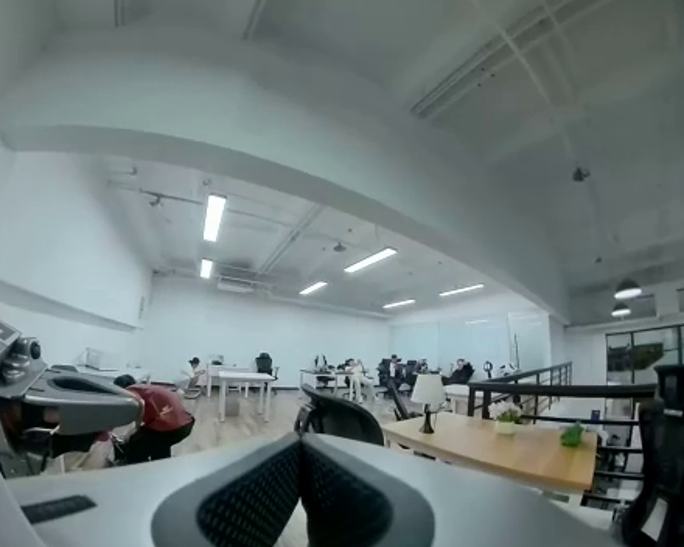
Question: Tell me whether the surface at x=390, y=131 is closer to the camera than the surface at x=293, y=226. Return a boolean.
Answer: true

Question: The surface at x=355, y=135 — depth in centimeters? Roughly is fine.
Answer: 154 centimetres

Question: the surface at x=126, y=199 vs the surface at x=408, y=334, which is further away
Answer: the surface at x=408, y=334

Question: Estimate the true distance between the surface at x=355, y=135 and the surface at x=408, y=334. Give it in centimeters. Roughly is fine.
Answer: 587 centimetres

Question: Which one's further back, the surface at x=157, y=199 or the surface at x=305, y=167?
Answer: the surface at x=157, y=199

